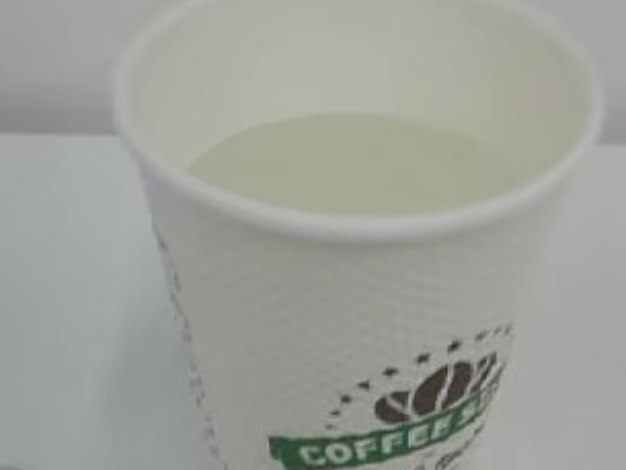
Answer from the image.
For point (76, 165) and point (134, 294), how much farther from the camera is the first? 0.061 m
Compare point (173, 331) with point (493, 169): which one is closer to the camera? Point (493, 169)
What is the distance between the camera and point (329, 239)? 0.146 m
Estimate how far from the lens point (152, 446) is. 0.270 m
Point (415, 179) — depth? 0.206 m
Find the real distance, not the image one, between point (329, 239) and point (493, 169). 0.068 m
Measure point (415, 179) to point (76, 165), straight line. 0.209 m
